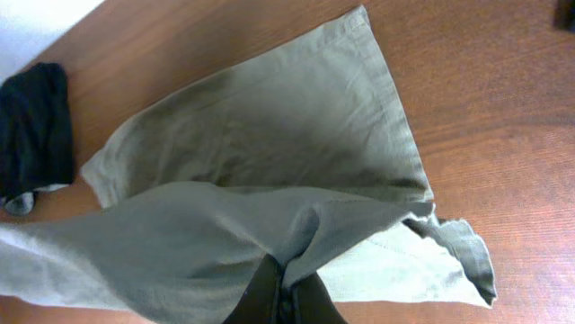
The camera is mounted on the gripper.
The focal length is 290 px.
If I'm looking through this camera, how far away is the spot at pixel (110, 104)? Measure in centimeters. Close to 53.5 centimeters.
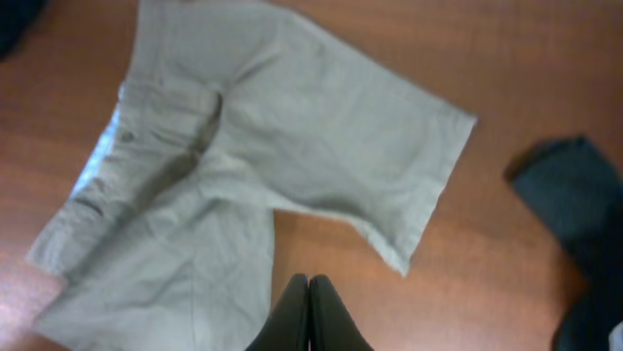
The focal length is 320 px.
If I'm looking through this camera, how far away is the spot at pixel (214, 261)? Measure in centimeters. Close to 37.0 centimeters.
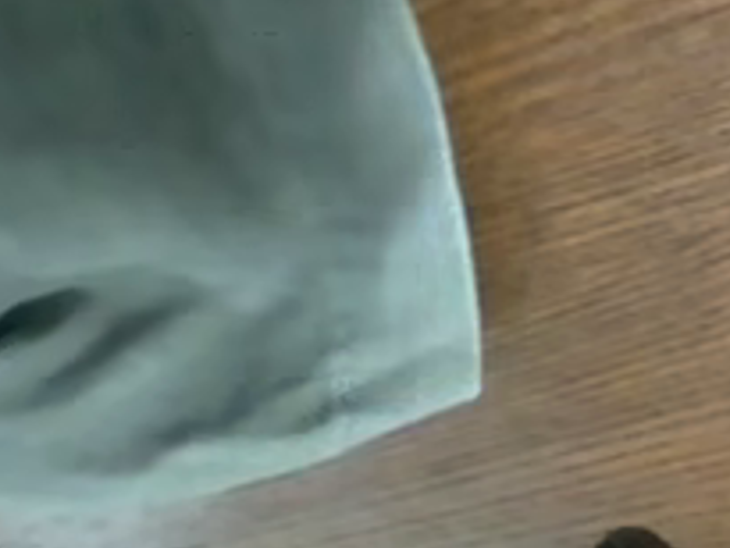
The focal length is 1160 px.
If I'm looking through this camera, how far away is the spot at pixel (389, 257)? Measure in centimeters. Close to 14.5 centimeters.
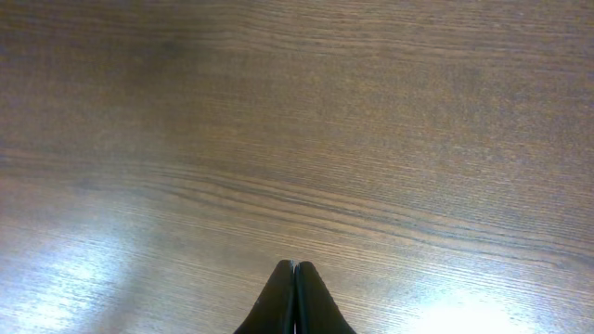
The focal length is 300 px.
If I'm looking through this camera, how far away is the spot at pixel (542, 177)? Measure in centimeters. Close to 26.5 centimeters.
